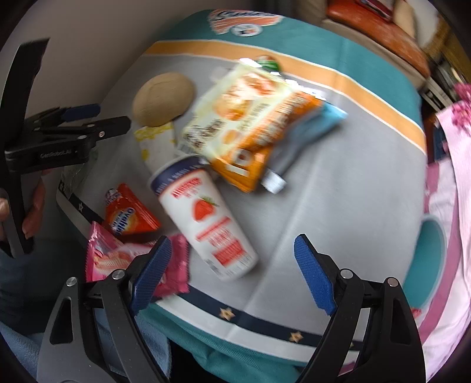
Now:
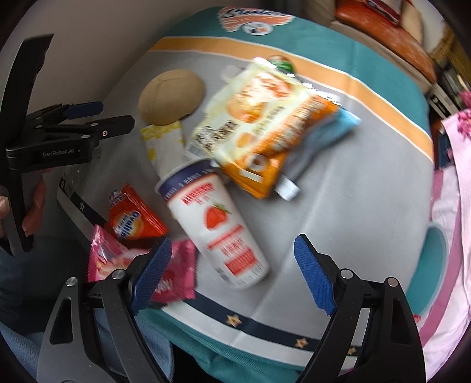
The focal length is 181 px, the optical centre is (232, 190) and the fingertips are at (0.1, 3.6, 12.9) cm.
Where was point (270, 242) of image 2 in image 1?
[260, 236]
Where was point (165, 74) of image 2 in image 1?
[157, 78]
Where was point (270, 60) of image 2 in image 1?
[257, 60]
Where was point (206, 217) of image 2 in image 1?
[194, 210]
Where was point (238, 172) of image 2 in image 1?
[225, 167]
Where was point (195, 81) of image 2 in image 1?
[185, 84]
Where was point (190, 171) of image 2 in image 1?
[178, 167]
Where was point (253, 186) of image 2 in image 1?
[240, 180]
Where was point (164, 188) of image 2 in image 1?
[155, 183]
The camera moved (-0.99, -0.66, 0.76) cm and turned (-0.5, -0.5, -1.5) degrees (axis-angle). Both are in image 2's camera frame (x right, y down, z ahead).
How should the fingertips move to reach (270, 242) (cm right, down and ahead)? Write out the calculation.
Same point in image 1: (260, 236)
Lens distortion: too large to triangulate
Estimated depth ≈ 17.5 cm
Right of the camera ≈ 3.9 cm
Down from the camera ≈ 5.3 cm
Offset = (right, down, depth) - fingertips = (3.9, 5.3, 17.5) - (0.1, 3.6, 12.9) = (3.8, 1.7, 4.6) cm
Would the fingertips close on that exact spot? no
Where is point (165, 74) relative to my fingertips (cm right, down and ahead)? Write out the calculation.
Same point in image 1: (157, 78)
Lens distortion: too large to triangulate
Estimated depth ≈ 20.0 cm
Right of the camera ≈ -9.2 cm
Down from the camera ≈ -15.9 cm
Offset = (right, down, depth) - fingertips = (-9.2, -15.9, 20.0) - (0.1, 3.6, 12.9) = (-9.3, -19.5, 7.1) cm
Would the fingertips close on that exact spot? no
